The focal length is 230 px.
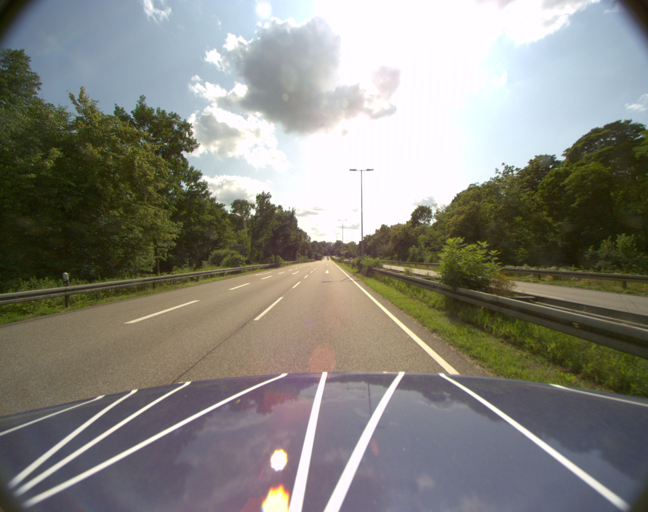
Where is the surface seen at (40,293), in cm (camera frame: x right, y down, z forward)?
(-1045, 128, 836)

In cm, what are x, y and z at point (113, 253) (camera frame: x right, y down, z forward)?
(-1353, -31, 1457)

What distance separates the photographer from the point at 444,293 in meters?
5.97

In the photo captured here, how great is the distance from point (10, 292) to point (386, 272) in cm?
1565

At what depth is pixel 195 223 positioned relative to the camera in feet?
137

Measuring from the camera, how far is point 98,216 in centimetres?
1232

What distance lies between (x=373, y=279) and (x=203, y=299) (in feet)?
32.2

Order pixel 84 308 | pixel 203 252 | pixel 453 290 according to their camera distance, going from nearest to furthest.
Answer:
pixel 453 290
pixel 84 308
pixel 203 252

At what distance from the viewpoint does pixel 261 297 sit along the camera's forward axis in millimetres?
10055

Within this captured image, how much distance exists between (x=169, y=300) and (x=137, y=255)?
20.1 ft

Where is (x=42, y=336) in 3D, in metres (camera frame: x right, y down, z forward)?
(-6.95, 1.91, 5.59)

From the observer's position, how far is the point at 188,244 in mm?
37043

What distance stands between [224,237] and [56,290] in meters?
38.1

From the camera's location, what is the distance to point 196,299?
32.8 feet

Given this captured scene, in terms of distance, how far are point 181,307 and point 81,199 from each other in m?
7.69

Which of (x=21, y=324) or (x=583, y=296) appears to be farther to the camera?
(x=583, y=296)

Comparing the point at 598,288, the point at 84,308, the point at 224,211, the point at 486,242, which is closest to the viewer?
the point at 84,308

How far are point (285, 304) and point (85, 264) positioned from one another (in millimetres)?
10990

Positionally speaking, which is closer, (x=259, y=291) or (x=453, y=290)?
(x=453, y=290)

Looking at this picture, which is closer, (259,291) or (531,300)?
(531,300)

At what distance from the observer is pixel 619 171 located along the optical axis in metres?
26.7

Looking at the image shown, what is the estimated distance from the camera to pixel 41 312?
7.50 m

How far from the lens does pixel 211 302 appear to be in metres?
9.18
